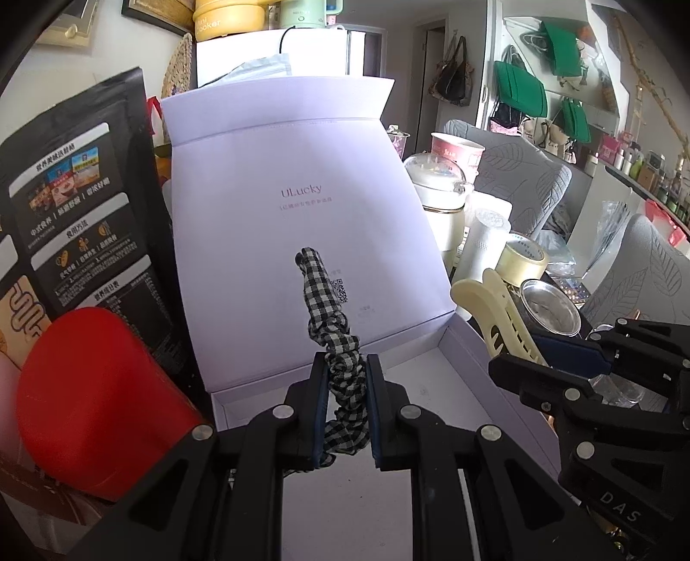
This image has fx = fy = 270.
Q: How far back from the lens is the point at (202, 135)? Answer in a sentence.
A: The point at (202, 135) has a depth from the camera of 0.191 m.
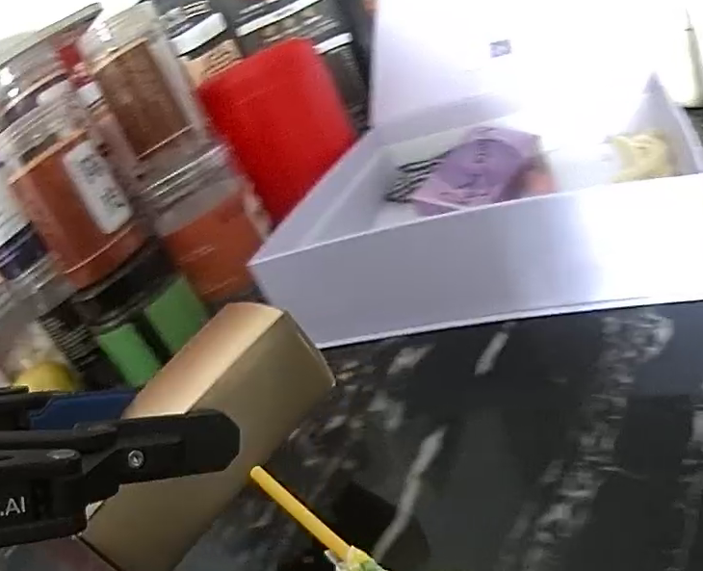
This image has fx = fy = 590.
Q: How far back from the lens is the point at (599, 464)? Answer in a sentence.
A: The point at (599, 464) has a depth from the camera of 0.177 m.
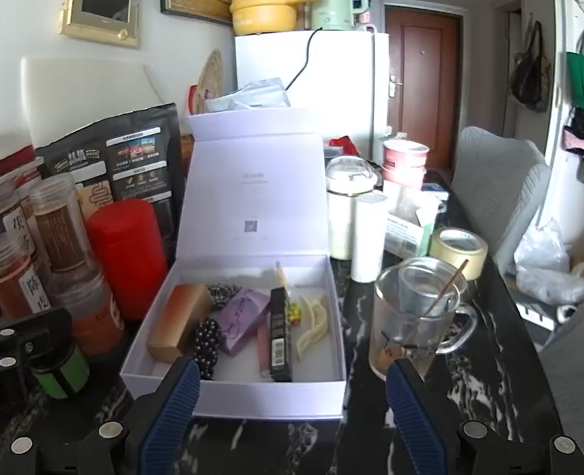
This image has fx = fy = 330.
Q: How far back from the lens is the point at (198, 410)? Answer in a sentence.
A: The point at (198, 410) has a depth from the camera of 0.294 m.
